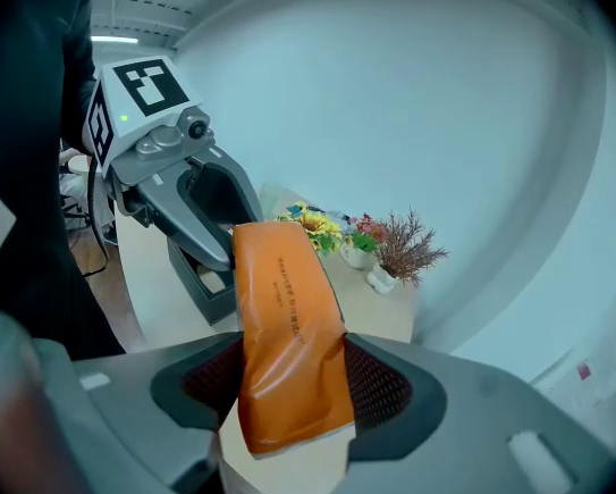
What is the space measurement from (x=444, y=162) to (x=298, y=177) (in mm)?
873

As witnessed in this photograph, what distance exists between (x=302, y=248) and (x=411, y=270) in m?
0.494

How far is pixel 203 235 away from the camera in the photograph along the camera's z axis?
4.51 inches

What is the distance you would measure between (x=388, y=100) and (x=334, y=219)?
2.354ft

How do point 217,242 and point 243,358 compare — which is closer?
point 243,358

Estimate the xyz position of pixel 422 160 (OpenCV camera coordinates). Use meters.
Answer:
(0.569, -0.426, 0.712)

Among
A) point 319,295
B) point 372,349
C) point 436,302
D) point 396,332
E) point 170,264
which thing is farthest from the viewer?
point 436,302

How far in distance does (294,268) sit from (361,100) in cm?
111.0

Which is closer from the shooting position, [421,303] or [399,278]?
[399,278]

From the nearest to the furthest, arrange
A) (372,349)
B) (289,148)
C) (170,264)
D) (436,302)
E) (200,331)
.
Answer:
(372,349) → (200,331) → (170,264) → (436,302) → (289,148)

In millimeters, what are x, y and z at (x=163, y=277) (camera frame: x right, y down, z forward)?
(-322, 68, 307)

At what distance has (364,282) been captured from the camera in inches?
23.63

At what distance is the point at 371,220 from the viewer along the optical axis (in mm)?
594

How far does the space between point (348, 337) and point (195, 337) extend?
0.298 meters

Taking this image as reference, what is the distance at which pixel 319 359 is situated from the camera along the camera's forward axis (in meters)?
0.078

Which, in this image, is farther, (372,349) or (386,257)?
(386,257)

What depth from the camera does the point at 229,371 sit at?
0.065 meters

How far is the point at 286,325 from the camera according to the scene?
88mm

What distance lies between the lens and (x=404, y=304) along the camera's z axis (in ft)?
1.892

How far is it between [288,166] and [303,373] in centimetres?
128.1

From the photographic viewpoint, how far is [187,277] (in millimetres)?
274

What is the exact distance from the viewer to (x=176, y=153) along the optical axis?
0.109 m

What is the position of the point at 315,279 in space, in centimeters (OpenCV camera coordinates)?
(0.5, 2.1, 10.9)
